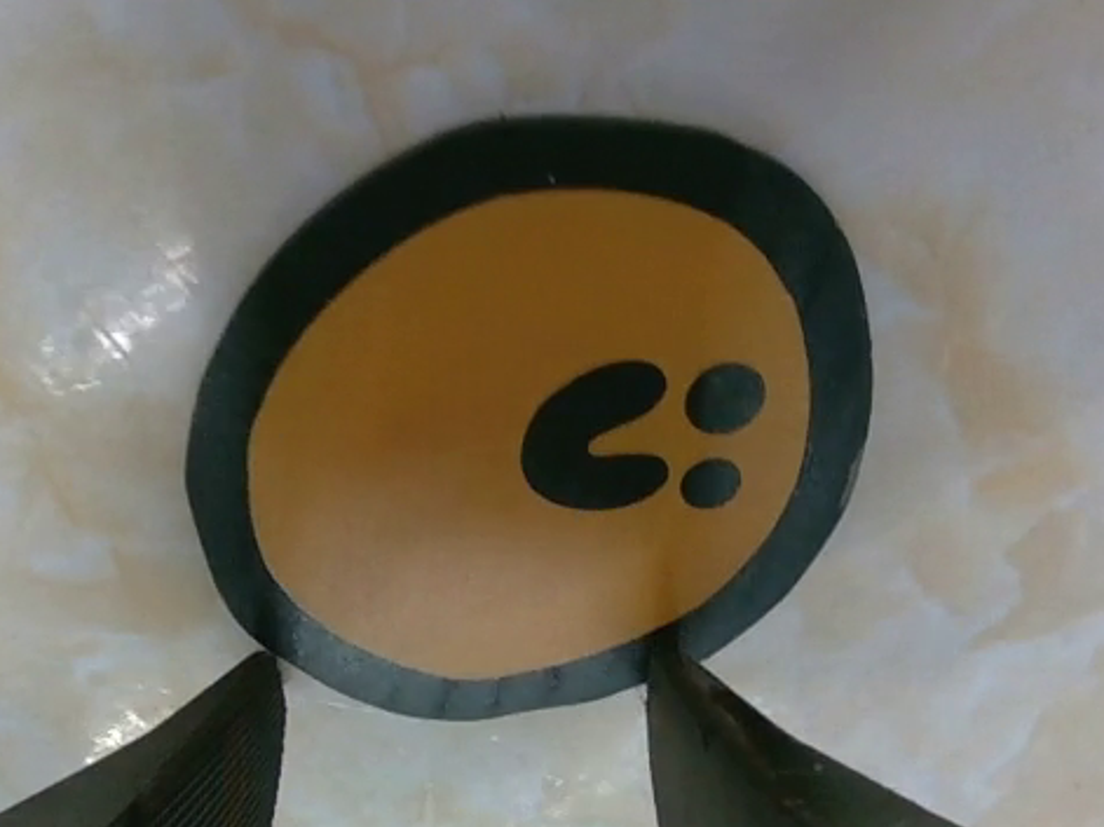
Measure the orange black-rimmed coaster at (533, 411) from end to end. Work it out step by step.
Physical span ≈ 8.7 cm
Opposite edges: (187, 469), (869, 356)
Span in pixels = √((869 − 187)² + (469 − 356)²) = 691 px
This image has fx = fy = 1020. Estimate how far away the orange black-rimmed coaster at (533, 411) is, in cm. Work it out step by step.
Depth = focal length × physical span ÷ span in pixels = 1020 × 8.7 ÷ 691 = 12.8 cm
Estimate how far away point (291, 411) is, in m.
0.127
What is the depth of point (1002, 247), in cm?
11.7
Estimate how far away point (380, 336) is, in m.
0.121
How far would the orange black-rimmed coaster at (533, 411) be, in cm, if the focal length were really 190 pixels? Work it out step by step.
Depth = focal length × physical span ÷ span in pixels = 190 × 8.7 ÷ 691 = 2.4 cm
